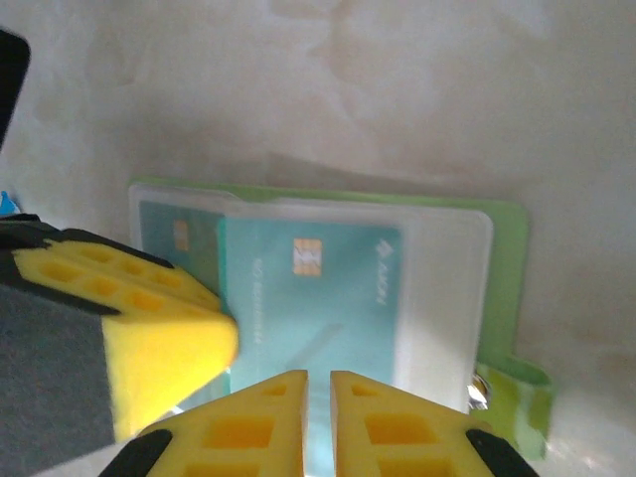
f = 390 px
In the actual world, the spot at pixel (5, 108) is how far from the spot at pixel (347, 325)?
125 mm

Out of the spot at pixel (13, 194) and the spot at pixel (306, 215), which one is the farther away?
the spot at pixel (13, 194)

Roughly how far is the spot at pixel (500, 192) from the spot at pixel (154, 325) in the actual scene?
95 mm

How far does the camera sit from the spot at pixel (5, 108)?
120 mm

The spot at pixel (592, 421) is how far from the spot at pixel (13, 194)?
295 mm

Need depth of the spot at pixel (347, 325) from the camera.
115 mm

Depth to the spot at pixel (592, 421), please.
94 mm

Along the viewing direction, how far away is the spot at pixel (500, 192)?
98 mm

